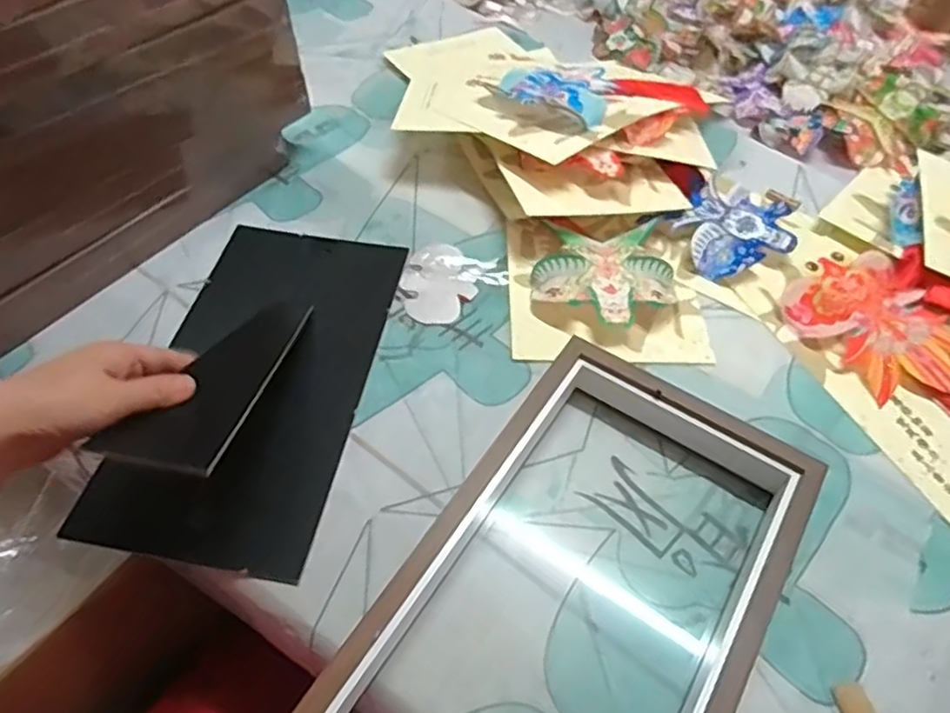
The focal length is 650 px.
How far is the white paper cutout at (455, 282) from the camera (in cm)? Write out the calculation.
Opposite edges: (398, 284), (507, 284)
Real size ≈ 10.0 cm
Apparent size = 507 − 398 = 109 px
Distance = focal length × real size ÷ apparent size = 650 × 10.0 ÷ 109 = 59.6 cm
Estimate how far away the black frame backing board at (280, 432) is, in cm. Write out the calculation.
Opposite edges: (287, 231), (178, 559)
Real size ≈ 27.4 cm
Apparent size = √((287 − 178)² + (559 − 231)²) = 346 px
Distance = focal length × real size ÷ apparent size = 650 × 27.4 ÷ 346 = 51.5 cm
